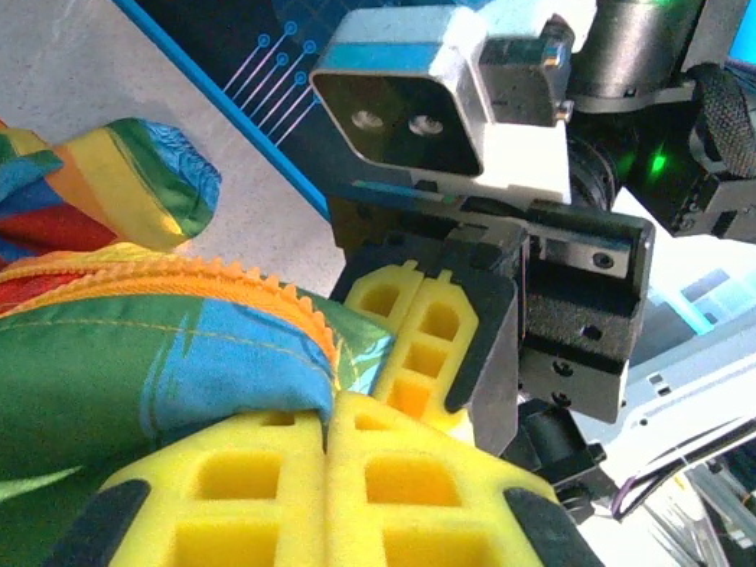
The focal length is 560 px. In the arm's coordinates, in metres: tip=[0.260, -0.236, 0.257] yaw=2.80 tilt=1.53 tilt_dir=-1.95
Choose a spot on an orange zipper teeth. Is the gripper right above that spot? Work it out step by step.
Orange zipper teeth: at (218, 280)
Where the gripper would land: below the image
Error right in the image ~ -0.027 m
Error up in the image ~ 0.013 m
Image right, in the arm's axes = (cos(yaw), sin(yaw)) = (cos(2.80), sin(2.80)) = (-0.942, 0.335)
Image up, in the arm's axes = (-sin(yaw), cos(yaw)) = (-0.335, -0.942)
Move = error right * image right + error up * image up = -0.027 * (-0.942, 0.335) + 0.013 * (-0.335, -0.942) = (0.021, -0.021) m
Target = tip + move = (0.260, -0.236) + (0.021, -0.021) = (0.281, -0.257) m
Length of the move = sqrt(0.021**2 + (-0.021)**2) = 0.030 m
Lined up (within 0.02 m)? 0.030 >= 0.02, so no
